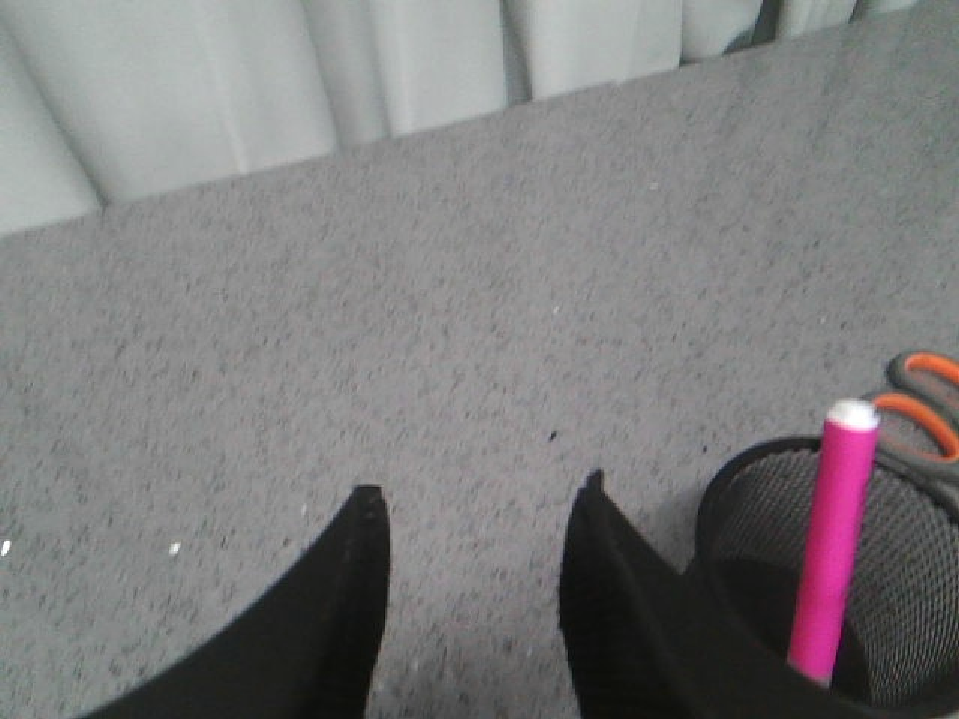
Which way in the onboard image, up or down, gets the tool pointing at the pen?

down

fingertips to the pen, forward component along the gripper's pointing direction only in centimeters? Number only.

10.2

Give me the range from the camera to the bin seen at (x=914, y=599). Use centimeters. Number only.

25.7

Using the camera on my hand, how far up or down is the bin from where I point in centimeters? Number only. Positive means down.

10.5

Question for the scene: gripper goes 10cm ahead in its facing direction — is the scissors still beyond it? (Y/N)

Y

